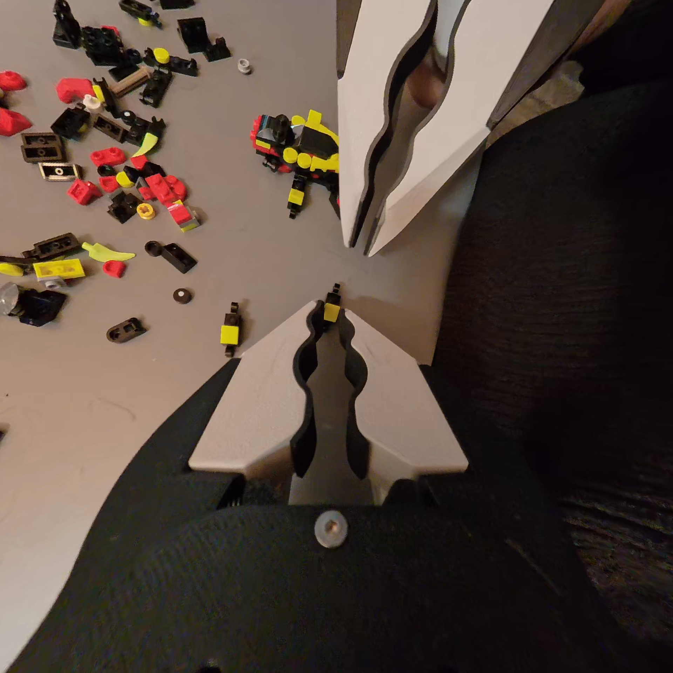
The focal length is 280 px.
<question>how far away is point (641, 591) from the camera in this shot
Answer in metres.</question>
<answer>approx. 0.092 m</answer>
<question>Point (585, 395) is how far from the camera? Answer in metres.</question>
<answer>approx. 0.121 m</answer>
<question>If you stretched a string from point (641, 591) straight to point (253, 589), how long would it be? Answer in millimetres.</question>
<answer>approx. 130 mm</answer>
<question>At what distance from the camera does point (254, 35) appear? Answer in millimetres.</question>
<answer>approx. 195 mm</answer>
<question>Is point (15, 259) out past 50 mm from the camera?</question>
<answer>yes</answer>
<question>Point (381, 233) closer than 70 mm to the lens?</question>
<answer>no</answer>
